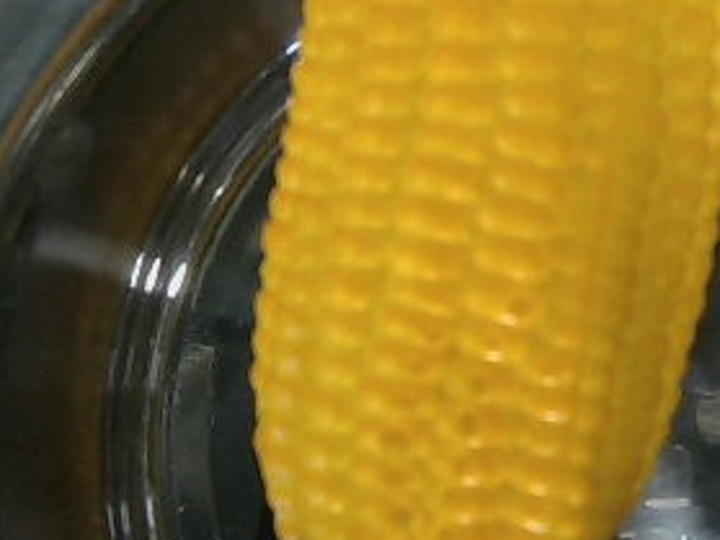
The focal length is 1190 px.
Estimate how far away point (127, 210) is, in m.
0.22
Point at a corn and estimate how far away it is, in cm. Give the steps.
Location: (491, 233)
Opposite edges: (264, 246), (691, 322)
Size in pixels = √((691 − 264)² + (322 − 246)²) = 434 px
Actual size ≈ 5.0 cm
Depth = focal length × actual size ÷ size in pixels = 1190 × 5.0 ÷ 434 = 13.7 cm
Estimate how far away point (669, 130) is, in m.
0.13
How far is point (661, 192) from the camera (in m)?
0.13
